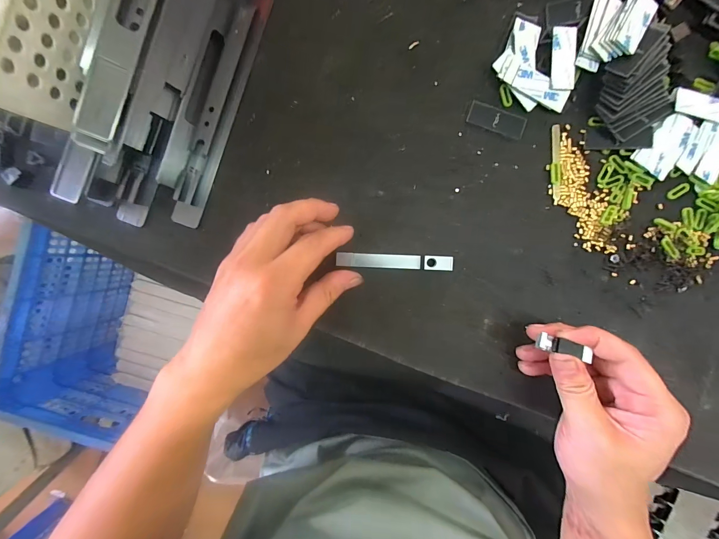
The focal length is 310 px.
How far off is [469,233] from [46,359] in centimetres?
78.7

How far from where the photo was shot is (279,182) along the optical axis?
27.3cm

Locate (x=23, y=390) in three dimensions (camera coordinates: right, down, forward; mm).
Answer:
(-605, 219, 553)

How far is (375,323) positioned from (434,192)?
12.8cm

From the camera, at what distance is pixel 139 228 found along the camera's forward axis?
271 millimetres

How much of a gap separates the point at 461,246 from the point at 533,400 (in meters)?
0.152

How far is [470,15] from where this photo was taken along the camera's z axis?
0.877ft

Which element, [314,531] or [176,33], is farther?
[314,531]

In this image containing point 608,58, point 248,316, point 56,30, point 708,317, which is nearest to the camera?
point 248,316

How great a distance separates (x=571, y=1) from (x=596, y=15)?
0.025 meters

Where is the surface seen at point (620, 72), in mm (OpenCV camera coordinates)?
(213, -161, 250)

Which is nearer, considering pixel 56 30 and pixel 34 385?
pixel 56 30

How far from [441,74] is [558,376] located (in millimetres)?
268

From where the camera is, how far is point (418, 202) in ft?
0.899

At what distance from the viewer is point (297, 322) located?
226 mm

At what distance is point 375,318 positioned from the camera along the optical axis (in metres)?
0.275

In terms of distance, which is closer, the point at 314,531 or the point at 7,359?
the point at 314,531

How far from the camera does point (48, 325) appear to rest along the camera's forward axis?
574 millimetres

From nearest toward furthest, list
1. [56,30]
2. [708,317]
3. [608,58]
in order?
[56,30]
[608,58]
[708,317]

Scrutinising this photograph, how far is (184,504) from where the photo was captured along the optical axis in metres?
0.282

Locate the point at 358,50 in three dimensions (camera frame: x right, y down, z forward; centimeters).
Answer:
(-0.1, -19.3, 27.0)

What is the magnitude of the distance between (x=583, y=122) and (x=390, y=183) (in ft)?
0.587

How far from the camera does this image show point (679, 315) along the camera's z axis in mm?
277
